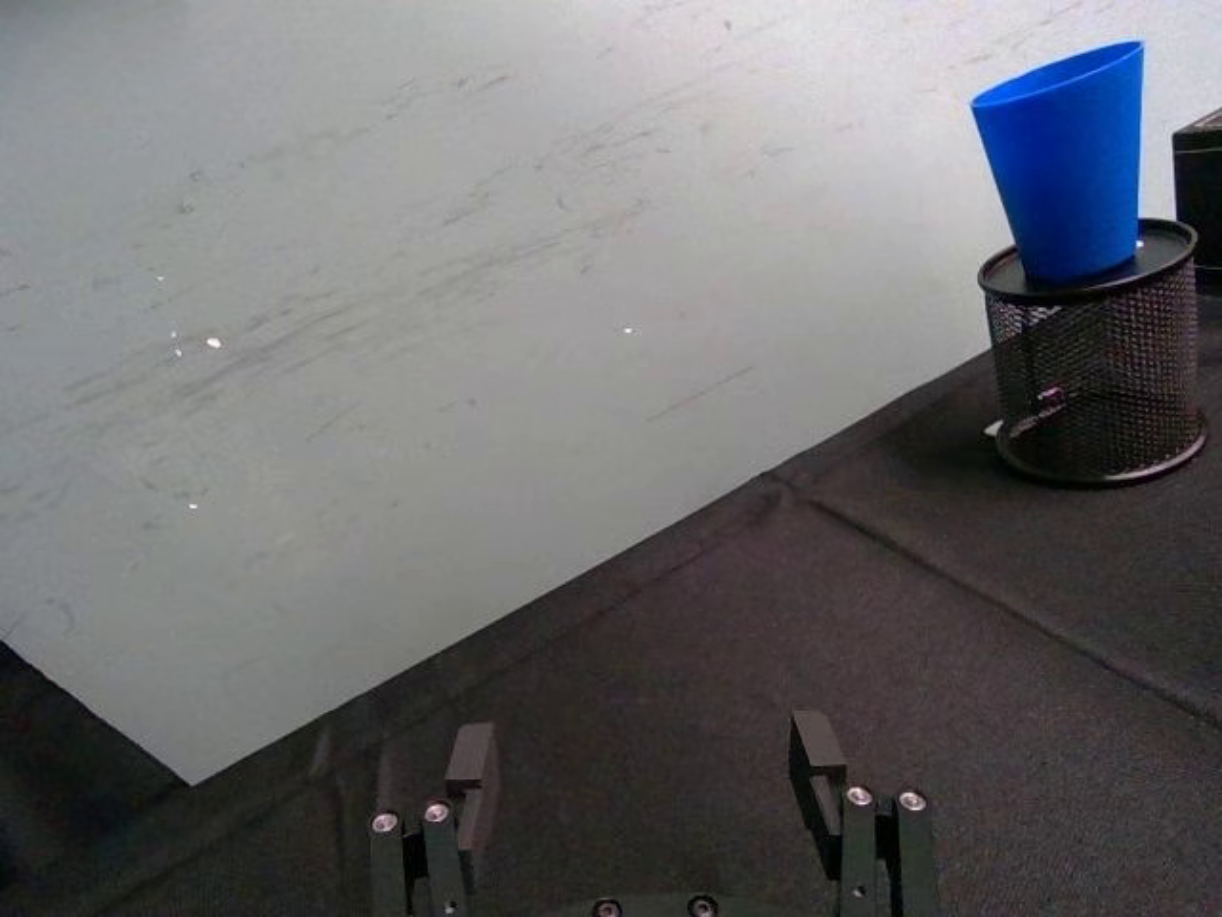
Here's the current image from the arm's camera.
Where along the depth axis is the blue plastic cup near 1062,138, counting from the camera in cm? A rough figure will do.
30 centimetres.

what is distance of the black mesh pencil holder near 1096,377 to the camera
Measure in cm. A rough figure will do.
33 centimetres.

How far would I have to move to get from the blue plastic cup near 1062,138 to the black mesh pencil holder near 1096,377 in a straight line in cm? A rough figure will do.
10 centimetres.

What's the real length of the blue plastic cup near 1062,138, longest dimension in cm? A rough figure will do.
9 centimetres.

